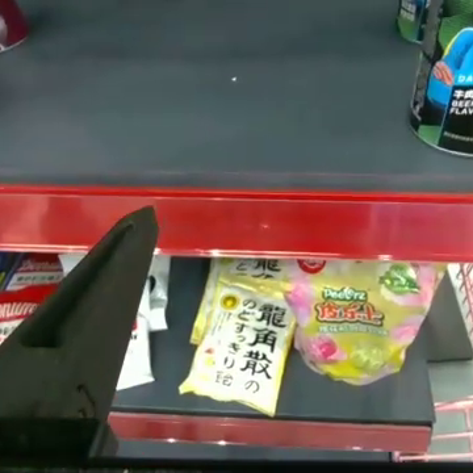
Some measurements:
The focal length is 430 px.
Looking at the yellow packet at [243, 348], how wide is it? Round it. Somewhere near 12 centimeters.
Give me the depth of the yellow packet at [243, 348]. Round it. About 59 centimeters from the camera.
